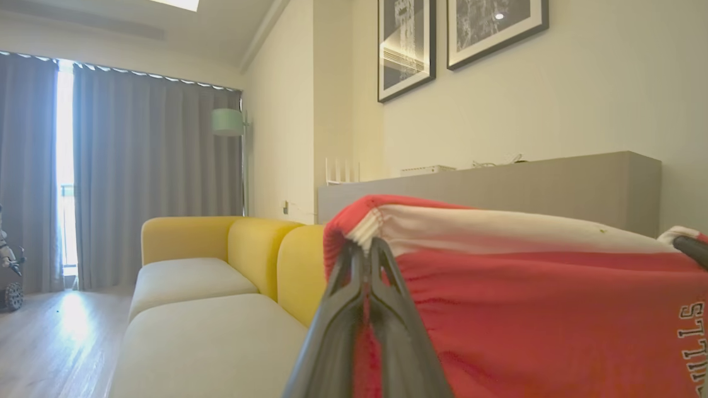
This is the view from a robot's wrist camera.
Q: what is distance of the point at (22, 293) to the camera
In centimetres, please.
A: 240.4 centimetres.
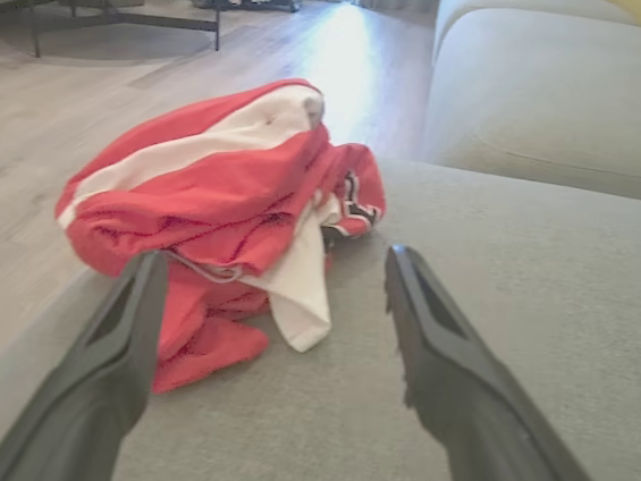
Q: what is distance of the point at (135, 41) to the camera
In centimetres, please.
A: 230.5 centimetres.
